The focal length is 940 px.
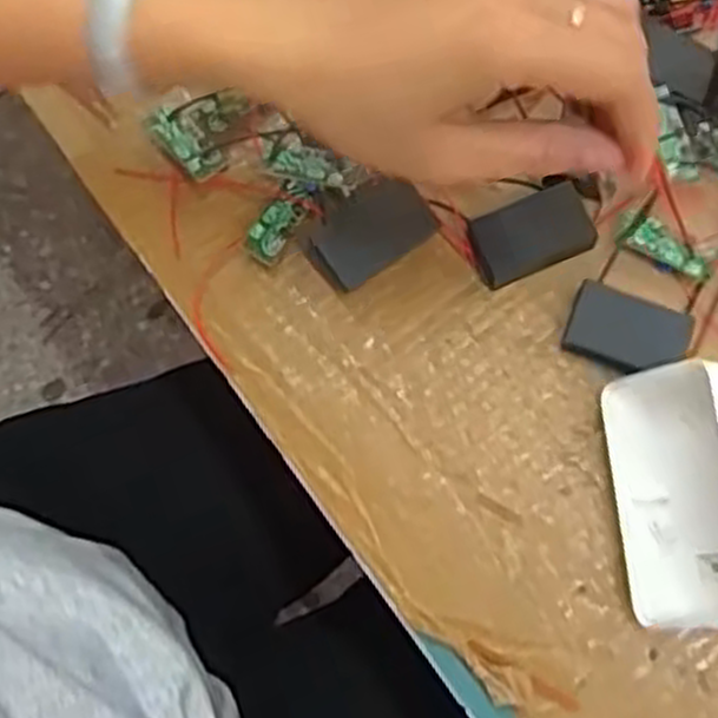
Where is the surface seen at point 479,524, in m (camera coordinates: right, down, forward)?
(0.049, 0.064, 0.384)

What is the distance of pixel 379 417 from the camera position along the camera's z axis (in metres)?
0.396

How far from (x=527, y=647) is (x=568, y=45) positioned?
0.226 metres

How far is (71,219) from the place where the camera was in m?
1.234

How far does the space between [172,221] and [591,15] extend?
0.212 metres

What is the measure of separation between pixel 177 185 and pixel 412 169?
0.158 m

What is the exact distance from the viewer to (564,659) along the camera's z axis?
0.370 metres

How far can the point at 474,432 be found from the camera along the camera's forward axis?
15.38 inches

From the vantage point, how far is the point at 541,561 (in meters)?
0.378

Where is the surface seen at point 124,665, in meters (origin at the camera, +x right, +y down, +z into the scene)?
(-0.100, 0.130, 0.453)

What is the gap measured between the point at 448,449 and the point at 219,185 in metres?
0.153

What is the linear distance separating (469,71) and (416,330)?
0.145 m

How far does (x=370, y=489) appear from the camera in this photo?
39.1cm

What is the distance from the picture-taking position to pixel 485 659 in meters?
0.367

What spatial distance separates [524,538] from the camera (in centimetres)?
38.1

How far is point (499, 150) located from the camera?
302 mm

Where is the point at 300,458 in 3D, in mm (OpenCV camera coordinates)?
(-22, 38, 397)

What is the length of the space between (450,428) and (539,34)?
175 mm
